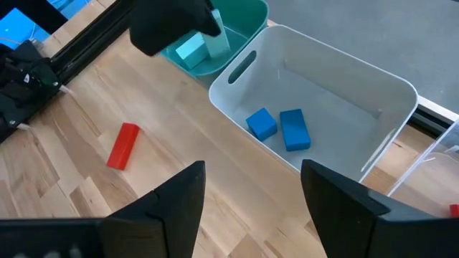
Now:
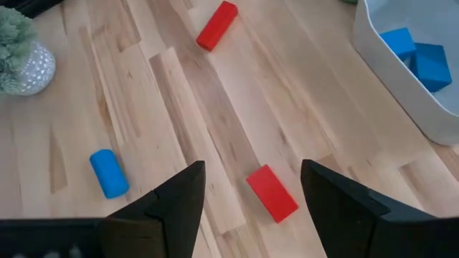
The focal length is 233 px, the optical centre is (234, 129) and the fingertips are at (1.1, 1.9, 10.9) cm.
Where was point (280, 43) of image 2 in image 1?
[178, 143]
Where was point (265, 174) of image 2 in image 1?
out of view
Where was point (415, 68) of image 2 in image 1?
[284, 136]
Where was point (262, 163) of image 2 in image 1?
out of view
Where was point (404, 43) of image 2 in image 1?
[266, 121]
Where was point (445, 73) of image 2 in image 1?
[305, 135]
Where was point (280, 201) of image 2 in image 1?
out of view
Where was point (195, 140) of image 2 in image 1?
out of view
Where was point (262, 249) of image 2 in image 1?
out of view
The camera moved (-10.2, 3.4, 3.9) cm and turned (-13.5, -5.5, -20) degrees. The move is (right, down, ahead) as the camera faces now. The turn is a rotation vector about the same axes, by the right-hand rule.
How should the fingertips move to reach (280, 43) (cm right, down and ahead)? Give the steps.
In image 1: (178, 143)
Lens distortion: small
With the camera's turn undone = (178, 143) rotated by (13.5, 5.5, 20) degrees = (208, 73)
Shift in x = 208 - 280 = -72 px
Pixels from centre = 208 - 234 = -26 px
Depth = (focal length × move right - pixels from centre × move ahead) / shift = (233 × (-10.2) - (-26) × 3.9) / (-72) = (-2376.6 - (-101.4)) / (-72) = -2275.2 / (-72) = 31.6 cm
Right of the camera = (x - centre x) × depth / focal length = (280 - 234) × 31.6 / 233 = 6.2 cm
Down from the camera = (y - centre y) × depth / focal length = (43 - 129) × 31.6 / 233 = -11.7 cm
From the fingertips = (right, down, depth) - fingertips = (6.2, -11.7, 31.6) - (1.1, 1.9, 10.9) = (5.1, -13.6, 20.7) cm
Between the fingers? no
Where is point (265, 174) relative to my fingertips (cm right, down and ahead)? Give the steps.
In image 1: out of view, so can't triangulate
Estimated depth ≈ 27.2 cm
Right of the camera = (x - centre x) × depth / focal length = (265 - 234) × 27.2 / 233 = 3.6 cm
Down from the camera = (y - centre y) × depth / focal length = (174 - 129) × 27.2 / 233 = 5.3 cm
From the fingertips = (right, down, depth) - fingertips = (3.6, 5.3, 27.2) - (1.1, 1.9, 10.9) = (2.5, 3.4, 16.3) cm
Between the fingers? no
